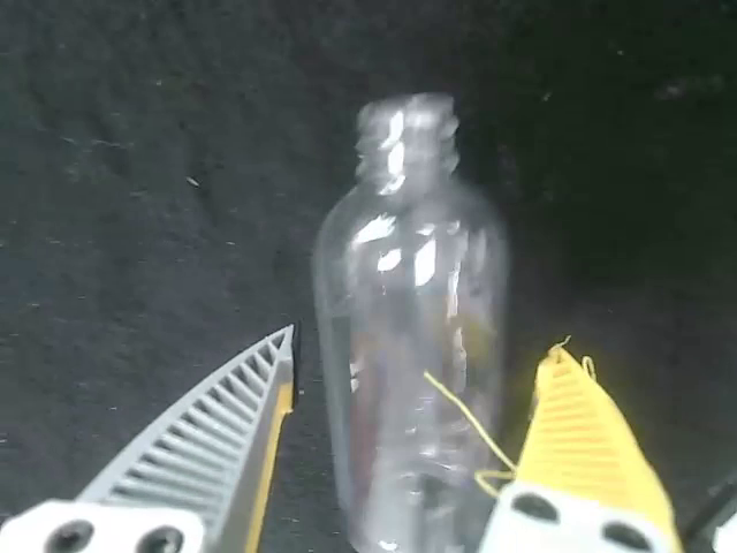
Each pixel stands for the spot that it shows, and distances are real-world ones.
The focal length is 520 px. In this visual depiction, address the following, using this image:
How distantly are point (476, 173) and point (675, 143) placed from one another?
1.78 inches

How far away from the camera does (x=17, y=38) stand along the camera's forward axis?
13.2cm

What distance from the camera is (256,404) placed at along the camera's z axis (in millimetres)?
104

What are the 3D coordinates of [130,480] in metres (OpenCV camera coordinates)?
(-0.035, 0.033, 0.082)

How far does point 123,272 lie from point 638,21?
146 millimetres

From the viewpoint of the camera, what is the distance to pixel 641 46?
115 mm

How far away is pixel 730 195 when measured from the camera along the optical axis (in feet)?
0.408

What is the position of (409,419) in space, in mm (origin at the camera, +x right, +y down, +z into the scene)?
(12, 33, 115)

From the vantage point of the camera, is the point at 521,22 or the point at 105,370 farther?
the point at 105,370

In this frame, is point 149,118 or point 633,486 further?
point 149,118

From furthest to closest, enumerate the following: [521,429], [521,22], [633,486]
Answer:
[521,429], [521,22], [633,486]

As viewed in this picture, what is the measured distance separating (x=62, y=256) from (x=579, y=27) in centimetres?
15.0

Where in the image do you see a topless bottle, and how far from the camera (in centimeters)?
[409,381], 11.4 centimeters

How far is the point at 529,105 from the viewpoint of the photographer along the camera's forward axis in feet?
0.401

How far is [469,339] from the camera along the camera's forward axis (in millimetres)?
116

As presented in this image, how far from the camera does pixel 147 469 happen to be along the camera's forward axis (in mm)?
85

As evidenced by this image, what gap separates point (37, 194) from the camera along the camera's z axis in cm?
14.9

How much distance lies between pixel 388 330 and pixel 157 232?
0.248ft
